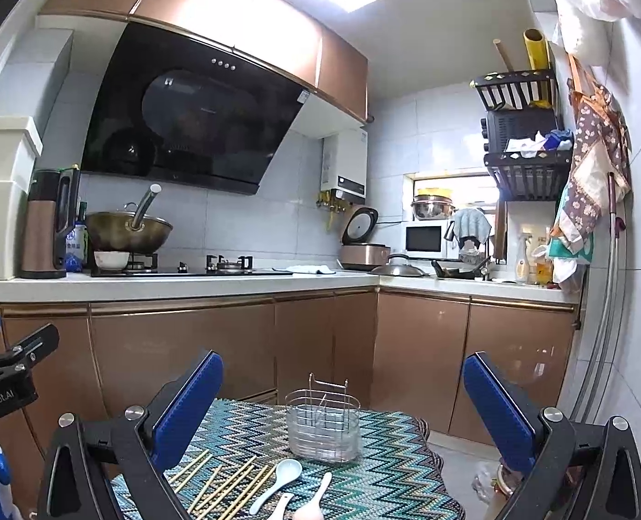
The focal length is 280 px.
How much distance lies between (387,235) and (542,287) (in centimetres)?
118.0

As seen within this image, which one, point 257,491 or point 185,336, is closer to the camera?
point 257,491

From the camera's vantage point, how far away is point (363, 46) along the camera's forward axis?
1.345 metres

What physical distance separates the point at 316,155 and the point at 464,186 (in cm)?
98.8

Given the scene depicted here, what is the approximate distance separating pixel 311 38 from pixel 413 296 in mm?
1371

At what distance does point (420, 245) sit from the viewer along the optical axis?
5.598ft

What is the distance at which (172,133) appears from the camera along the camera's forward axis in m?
0.845

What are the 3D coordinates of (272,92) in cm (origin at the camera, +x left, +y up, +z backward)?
(21.3, 70.8, -103.5)

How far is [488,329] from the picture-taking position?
0.942 meters

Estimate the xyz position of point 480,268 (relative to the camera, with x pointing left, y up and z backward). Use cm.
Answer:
(-82.4, -4.1, -129.2)

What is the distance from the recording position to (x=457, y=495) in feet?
2.197

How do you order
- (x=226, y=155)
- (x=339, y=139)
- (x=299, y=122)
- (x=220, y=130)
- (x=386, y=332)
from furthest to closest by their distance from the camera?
(x=339, y=139) > (x=299, y=122) > (x=386, y=332) > (x=226, y=155) > (x=220, y=130)

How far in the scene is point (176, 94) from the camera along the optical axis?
775 mm

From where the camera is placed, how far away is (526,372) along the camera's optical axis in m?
0.812

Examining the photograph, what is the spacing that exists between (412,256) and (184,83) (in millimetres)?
1568

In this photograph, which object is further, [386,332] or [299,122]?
[299,122]

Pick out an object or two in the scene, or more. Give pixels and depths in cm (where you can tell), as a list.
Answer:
- black range hood (189, 109): 83.8 cm
- holder run copper cabinets (189, 348): 66.6 cm
- clear utensil holder (324, 430)
- zigzag tablecloth (373, 476): 40.8 cm
- wok (128, 232): 66.9 cm

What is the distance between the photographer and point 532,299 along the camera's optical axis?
2.698 feet
